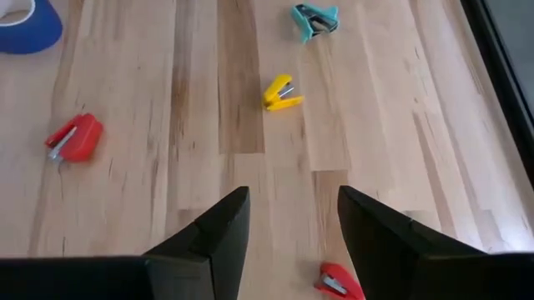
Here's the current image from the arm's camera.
**Question:** What lateral offset separates the blue tape seen at (28, 36) from the gripper's fingertips in mm? Just the number. Count right as positive.
**Answer:** -221

**Question:** The gripper should point straight at the teal staple remover seen at (315, 20). How far must it move in each in-plane direction in mm? Just the number. Use signs: + is right and up.
**Answer:** +40, +88

**Question:** Robot, how far are your fingertips from the yellow stapler seen at (277, 102) in mm? Just the number.
**Answer:** 171

